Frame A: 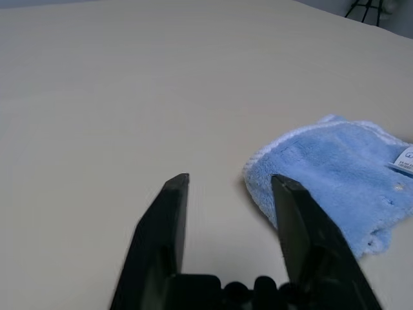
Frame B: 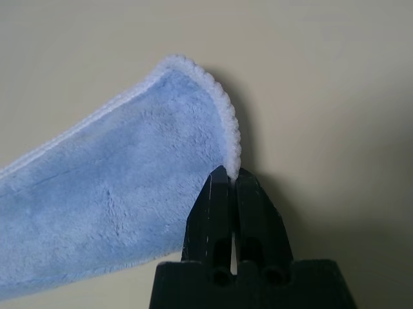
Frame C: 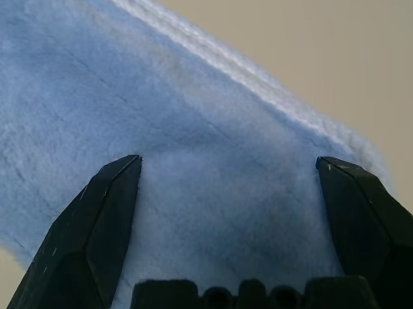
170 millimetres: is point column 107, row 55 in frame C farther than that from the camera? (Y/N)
N

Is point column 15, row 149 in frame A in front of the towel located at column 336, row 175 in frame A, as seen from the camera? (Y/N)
N

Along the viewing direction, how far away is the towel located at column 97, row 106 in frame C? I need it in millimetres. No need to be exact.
It's 127 millimetres away.

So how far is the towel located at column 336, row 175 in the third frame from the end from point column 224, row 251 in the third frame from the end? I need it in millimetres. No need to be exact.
120 millimetres or so.

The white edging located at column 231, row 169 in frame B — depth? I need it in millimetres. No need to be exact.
116 millimetres, roughly.

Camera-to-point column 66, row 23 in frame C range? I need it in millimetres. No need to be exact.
133 millimetres.

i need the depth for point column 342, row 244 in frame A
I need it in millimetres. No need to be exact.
Close to 71 millimetres.

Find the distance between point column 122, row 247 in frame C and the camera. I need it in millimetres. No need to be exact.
About 103 millimetres.

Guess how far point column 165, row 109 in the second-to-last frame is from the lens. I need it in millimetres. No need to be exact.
It's 141 millimetres away.

